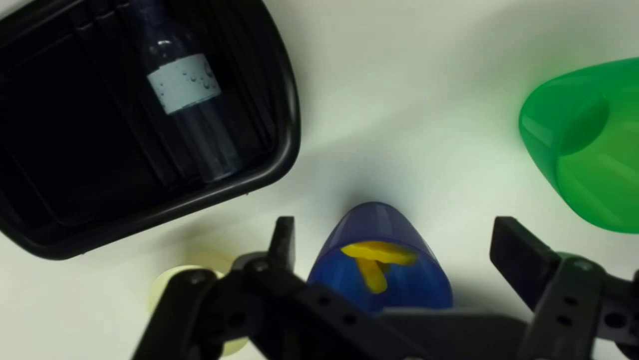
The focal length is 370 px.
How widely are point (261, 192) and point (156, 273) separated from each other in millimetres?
123

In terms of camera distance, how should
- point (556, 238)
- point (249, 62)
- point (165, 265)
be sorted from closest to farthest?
1. point (249, 62)
2. point (556, 238)
3. point (165, 265)

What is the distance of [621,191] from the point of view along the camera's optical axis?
188 millimetres

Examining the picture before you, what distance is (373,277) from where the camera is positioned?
24.5 cm

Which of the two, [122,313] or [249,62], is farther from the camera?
[122,313]

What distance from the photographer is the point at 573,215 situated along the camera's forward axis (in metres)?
0.257

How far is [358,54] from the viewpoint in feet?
0.753

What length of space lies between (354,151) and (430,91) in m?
0.063

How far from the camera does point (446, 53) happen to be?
8.85 inches

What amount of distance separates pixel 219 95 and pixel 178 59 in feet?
0.105

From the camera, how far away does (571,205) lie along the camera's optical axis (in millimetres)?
175

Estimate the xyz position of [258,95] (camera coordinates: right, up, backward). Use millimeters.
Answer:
(-42, 57, -246)

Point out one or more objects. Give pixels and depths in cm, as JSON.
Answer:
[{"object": "white label", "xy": [185, 82], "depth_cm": 21.1}, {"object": "black tray", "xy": [65, 140], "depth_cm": 27.2}, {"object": "bottle", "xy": [204, 135], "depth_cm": 23.0}]

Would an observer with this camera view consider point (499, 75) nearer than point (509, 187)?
Yes

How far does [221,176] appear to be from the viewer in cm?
23.5

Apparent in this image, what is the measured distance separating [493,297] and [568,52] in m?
0.182

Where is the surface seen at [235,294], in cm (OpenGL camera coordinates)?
(-2.6, -3.5, -11.1)

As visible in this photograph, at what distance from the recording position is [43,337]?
0.350m
